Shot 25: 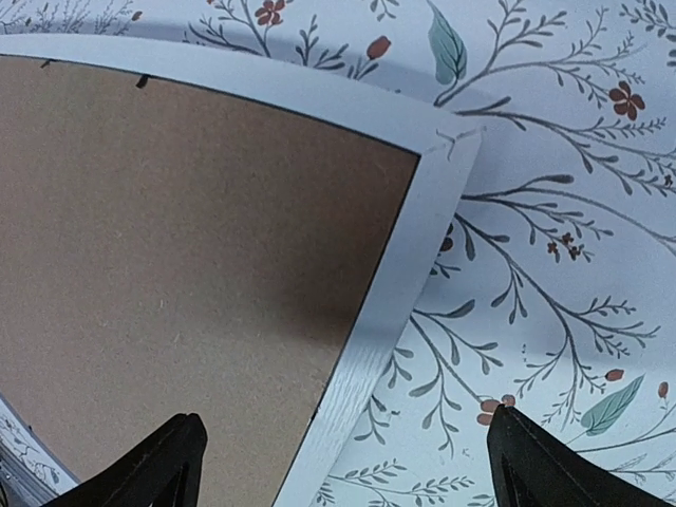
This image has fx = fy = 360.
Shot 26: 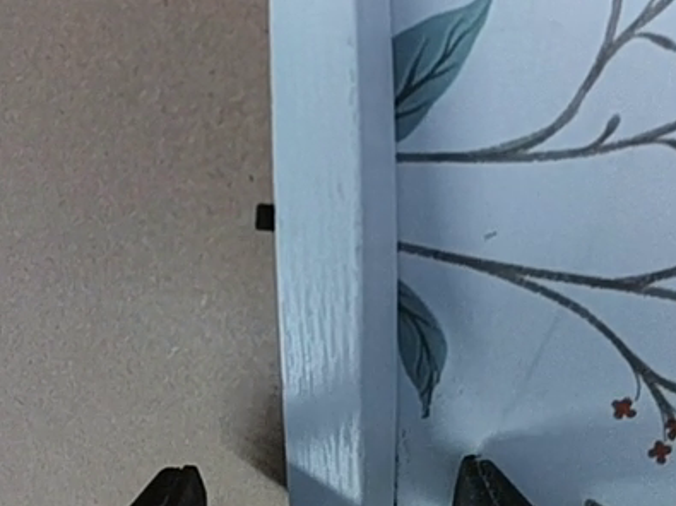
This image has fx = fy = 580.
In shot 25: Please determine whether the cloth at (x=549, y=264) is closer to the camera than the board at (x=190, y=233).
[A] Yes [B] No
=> [A] Yes
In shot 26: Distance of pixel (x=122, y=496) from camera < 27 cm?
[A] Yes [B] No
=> [A] Yes
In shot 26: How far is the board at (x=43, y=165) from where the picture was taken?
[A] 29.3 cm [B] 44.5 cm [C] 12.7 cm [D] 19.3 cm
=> [C] 12.7 cm
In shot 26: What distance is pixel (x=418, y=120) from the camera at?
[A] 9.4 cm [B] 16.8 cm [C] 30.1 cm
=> [A] 9.4 cm
